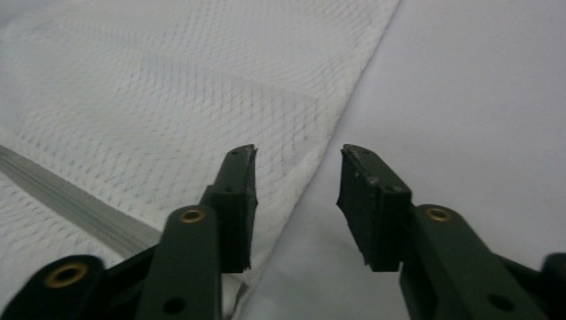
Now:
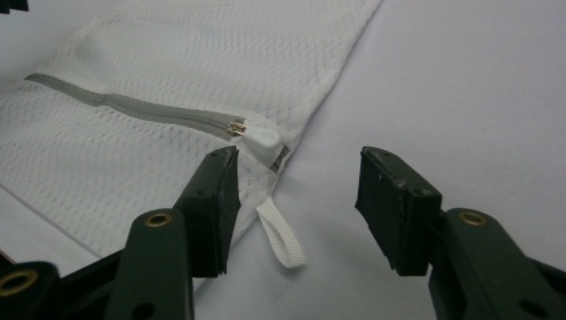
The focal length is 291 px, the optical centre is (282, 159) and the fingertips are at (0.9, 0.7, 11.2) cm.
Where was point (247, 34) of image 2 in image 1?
[208, 72]
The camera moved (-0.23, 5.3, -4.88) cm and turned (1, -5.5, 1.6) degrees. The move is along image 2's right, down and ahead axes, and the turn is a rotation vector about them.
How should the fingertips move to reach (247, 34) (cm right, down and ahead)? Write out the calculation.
Same point in image 1: (208, 72)
Lens distortion: small
Corrected for the turn = (208, 72) rotated by (-1, 5.5, -1.6) degrees = (235, 81)
Disparity in y = 81 - 34 = 47 px
Pixels from centre = 81 - 159 = -78 px
Depth = (focal length * move down - pixels from centre * move ahead) / disparity = (291 * 5.3 - (-78) * (-4.88)) / 47 = (1542.3 - 380.64) / 47 = 1161.66 / 47 = 24.7 cm
Right of the camera = (x - centre x) * depth / focal length = (247 - 282) * 24.7 / 291 = -3.0 cm
Down from the camera = (y - centre y) * depth / focal length = (34 - 159) * 24.7 / 291 = -10.6 cm
From the fingertips = (right, down, depth) - fingertips = (-3.0, -10.6, 24.7) - (0.9, 0.7, 11.2) = (-3.9, -11.3, 13.5) cm
Between the fingers? no
